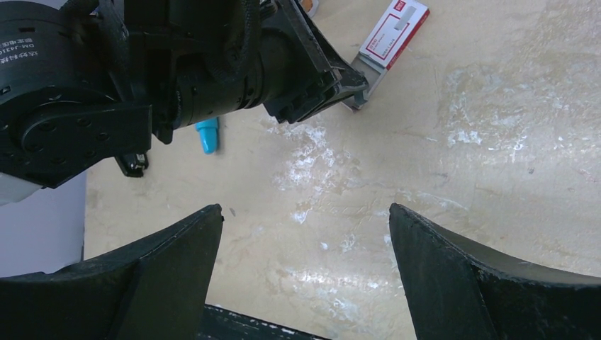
I need to know which is nearer the camera, pixel (42, 98) or pixel (42, 259). -> Pixel (42, 98).
I need to know which is nearer the camera, pixel (154, 25) or pixel (244, 146). -> Pixel (154, 25).
I need to know which is nearer the camera, pixel (272, 308) or pixel (140, 53). -> Pixel (140, 53).
please estimate depth for pixel (94, 80) -> 14.9 cm.
